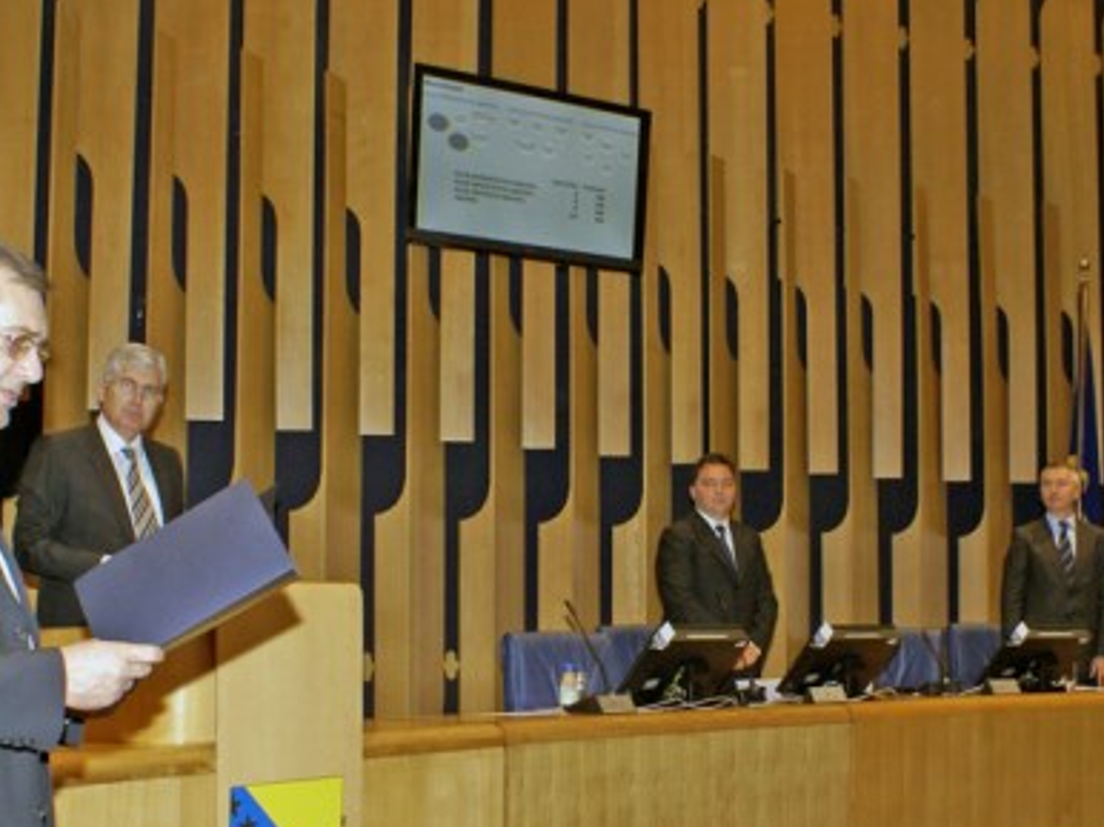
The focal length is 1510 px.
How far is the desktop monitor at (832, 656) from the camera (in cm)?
446.5
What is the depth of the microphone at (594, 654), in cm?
399.0
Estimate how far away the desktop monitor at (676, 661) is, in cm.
407.0
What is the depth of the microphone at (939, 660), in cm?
482.0
